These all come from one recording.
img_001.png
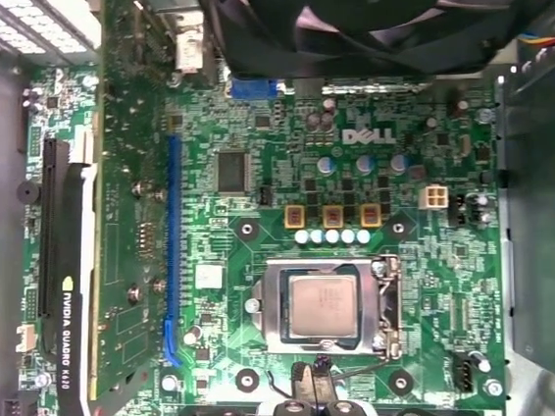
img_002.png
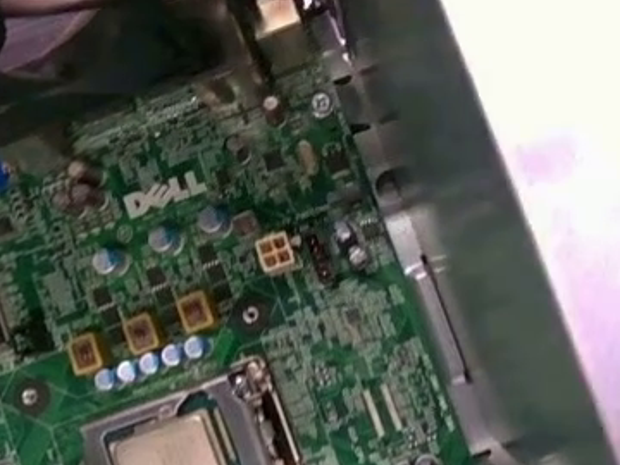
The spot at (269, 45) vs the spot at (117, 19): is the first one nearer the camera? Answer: no
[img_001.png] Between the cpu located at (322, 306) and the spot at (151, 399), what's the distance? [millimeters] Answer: 98 mm
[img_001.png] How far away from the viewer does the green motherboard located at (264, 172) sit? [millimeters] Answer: 199 mm
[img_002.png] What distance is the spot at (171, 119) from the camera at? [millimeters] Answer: 231 mm
